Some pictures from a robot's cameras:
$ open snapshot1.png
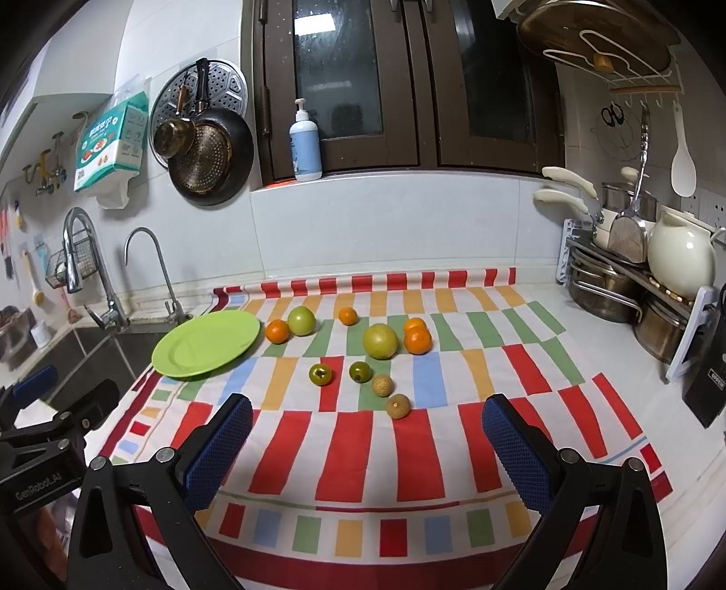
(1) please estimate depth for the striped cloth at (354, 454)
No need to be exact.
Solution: About 26 cm
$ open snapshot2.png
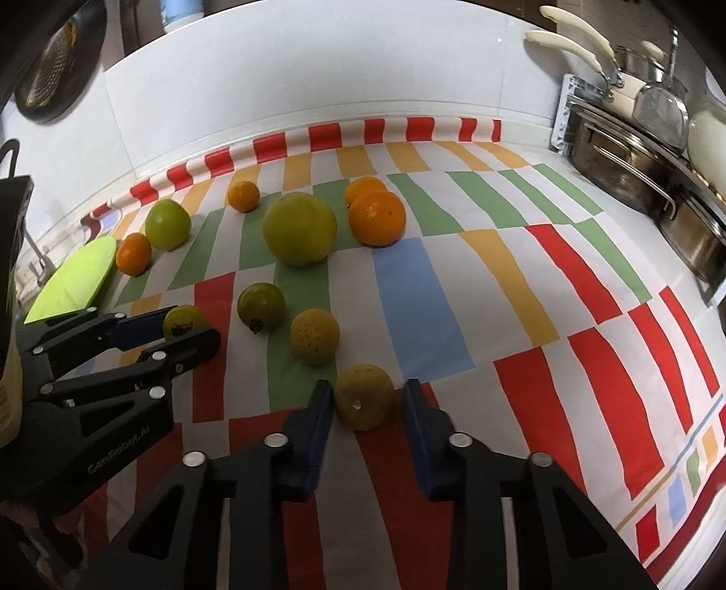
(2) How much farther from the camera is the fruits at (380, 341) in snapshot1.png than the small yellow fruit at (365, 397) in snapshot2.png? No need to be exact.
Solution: 28 cm
